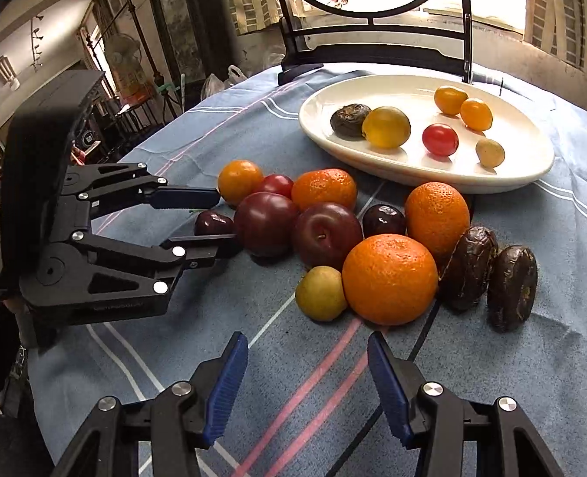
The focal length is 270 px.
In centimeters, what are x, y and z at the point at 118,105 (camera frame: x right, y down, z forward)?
(-226.0, -178.9, 261.1)

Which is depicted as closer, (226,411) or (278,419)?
(226,411)

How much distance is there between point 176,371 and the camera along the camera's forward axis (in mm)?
126

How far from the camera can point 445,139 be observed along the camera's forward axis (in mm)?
175

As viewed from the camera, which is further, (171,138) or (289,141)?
(171,138)

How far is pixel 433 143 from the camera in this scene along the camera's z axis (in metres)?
0.183

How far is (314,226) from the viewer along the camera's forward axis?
134mm

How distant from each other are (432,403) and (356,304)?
0.058 metres

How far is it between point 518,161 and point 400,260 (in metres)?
0.190

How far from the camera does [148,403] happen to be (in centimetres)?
6.6

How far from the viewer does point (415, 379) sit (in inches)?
2.93

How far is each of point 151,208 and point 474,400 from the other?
30.0cm

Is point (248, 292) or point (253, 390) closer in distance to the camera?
point (253, 390)

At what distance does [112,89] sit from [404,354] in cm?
381.6

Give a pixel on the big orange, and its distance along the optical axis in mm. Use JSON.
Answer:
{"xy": [388, 277], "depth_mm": 105}

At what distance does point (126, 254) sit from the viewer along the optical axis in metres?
0.120

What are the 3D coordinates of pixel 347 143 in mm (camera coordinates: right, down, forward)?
(49, -88, 232)

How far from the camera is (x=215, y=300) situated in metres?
0.155
